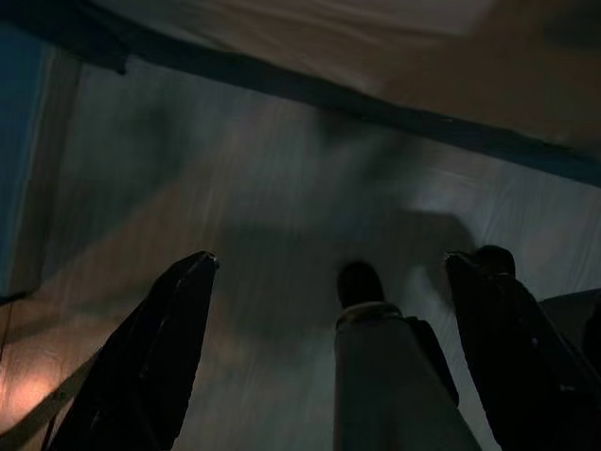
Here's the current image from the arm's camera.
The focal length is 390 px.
Which one is closer up, the spot at column 218, row 45 or the spot at column 294, row 203? Answer in a sentence.
=> Comparing how far the spot at column 218, row 45 and the spot at column 294, row 203 are from the camera, the nearer is the spot at column 218, row 45.
Determine whether the spot at column 462, row 337 is positioned farther from the camera than the spot at column 202, row 123. (Y/N)
=> N
How far would I have to move to get from the spot at column 202, row 123 to the spot at column 584, row 232 in a straight line (centimetres)? Round it. Answer in a sentence.
=> The estimated distance from the spot at column 584, row 232 to the spot at column 202, row 123 is 64 centimeters.
What is the depth value of the spot at column 220, row 165 (centimetres)? Round it. Answer in a sentence.
=> Seen from the camera, the spot at column 220, row 165 lies at a depth of 63 centimeters.
What distance is the spot at column 377, row 155 from the camera at (centimetres)? Round it. Answer in a sentence.
=> The depth of the spot at column 377, row 155 is 61 centimeters.
distance camera the spot at column 584, row 232
I need it in centimetres. Round it. Answer in a sentence.
=> The camera is separated from the spot at column 584, row 232 by 60 centimeters.
